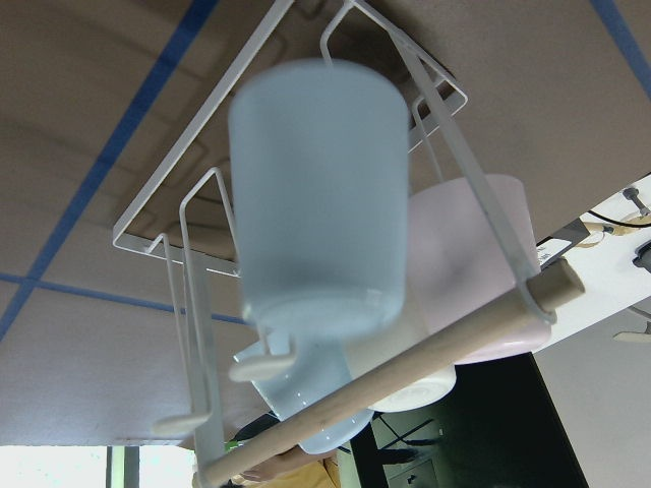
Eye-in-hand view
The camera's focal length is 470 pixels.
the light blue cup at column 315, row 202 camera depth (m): 0.17
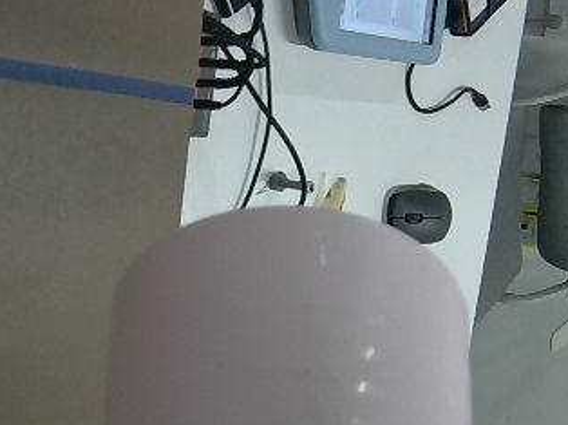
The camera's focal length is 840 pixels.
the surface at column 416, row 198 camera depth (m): 0.92
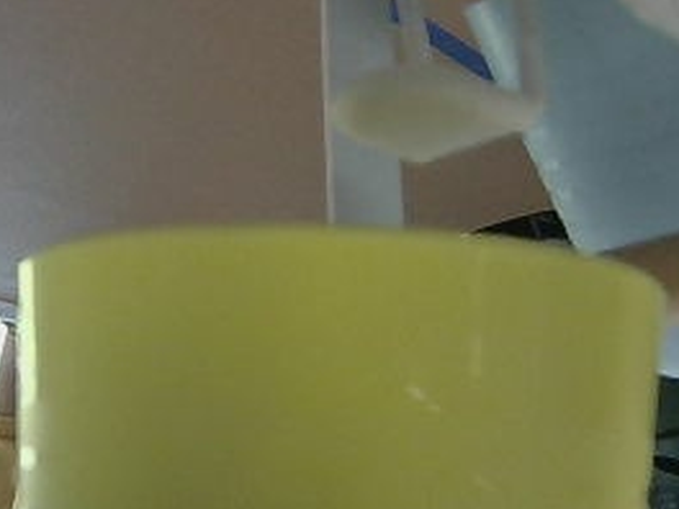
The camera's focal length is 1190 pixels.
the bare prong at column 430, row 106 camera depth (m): 0.15
